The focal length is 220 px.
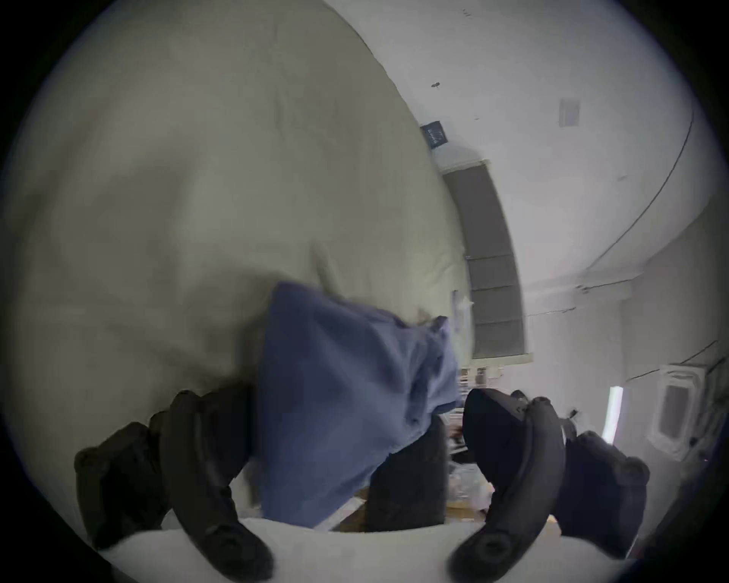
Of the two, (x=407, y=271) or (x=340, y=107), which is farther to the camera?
(x=407, y=271)

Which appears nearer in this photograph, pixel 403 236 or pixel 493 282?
pixel 403 236

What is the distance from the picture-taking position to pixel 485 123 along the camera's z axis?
83.2cm

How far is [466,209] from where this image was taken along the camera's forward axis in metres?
1.054

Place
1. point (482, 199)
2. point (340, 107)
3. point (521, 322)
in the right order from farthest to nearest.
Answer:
point (482, 199) > point (521, 322) > point (340, 107)

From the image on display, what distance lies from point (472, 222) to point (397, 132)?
815 millimetres

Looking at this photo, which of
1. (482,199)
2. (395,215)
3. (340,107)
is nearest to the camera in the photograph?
(340,107)

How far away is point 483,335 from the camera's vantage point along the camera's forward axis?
89.6 centimetres

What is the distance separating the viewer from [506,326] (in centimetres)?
86.3

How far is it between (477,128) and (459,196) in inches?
17.36

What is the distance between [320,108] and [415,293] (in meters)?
0.271

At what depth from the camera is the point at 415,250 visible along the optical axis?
0.345 m

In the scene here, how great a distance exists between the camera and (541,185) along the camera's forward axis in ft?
3.910

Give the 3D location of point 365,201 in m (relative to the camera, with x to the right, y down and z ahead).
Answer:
(0.000, -0.092, 0.205)

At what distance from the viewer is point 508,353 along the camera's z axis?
83.9 centimetres

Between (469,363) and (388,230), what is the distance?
883 millimetres

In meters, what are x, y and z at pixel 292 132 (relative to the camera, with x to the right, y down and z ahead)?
(-0.050, -0.112, 0.118)

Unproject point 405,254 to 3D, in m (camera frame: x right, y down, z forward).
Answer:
(0.057, -0.053, 0.296)

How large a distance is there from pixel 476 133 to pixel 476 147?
10.8 cm

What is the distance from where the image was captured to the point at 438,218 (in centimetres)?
60.9

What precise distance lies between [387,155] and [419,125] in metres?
0.978

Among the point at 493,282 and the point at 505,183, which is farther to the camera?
the point at 505,183

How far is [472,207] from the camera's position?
1043 millimetres
